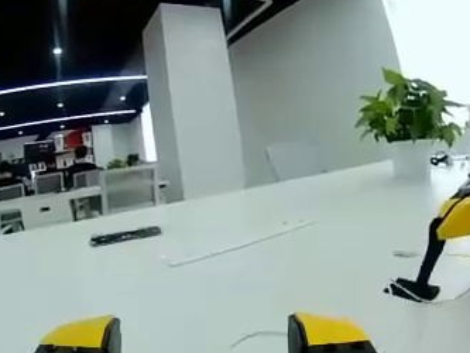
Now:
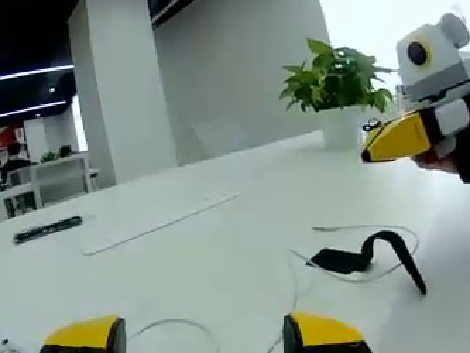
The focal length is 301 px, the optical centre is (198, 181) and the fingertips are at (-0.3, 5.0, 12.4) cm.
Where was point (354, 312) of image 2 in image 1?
[412, 335]
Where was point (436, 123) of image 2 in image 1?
out of view
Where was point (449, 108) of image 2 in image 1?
out of view
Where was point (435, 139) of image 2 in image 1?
out of view
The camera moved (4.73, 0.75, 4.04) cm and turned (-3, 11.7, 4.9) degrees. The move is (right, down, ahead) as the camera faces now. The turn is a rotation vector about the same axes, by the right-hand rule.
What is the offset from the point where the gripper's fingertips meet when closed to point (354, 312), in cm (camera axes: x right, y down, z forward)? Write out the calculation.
Same point in image 1: (412, 335)
Lens distortion: too large to triangulate
Estimated depth ≈ 14.5 cm
Right of the camera ≈ 9.1 cm
Down from the camera ≈ 7.6 cm
Offset = (right, down, depth) − fingertips = (9.1, 7.6, 14.5) − (-0.3, 5.0, 12.4) = (9.4, 2.6, 2.1) cm
Between the fingers? no
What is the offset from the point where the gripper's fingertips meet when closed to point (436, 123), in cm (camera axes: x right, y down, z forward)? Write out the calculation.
Same point in image 1: out of view, so can't triangulate
Estimated depth ≈ 15.5 cm
Right of the camera ≈ 16.3 cm
Down from the camera ≈ -4.0 cm
Offset = (right, down, depth) − fingertips = (16.3, -4.0, 15.5) − (-0.3, 5.0, 12.4) = (16.6, -9.0, 3.1) cm
Between the fingers? no
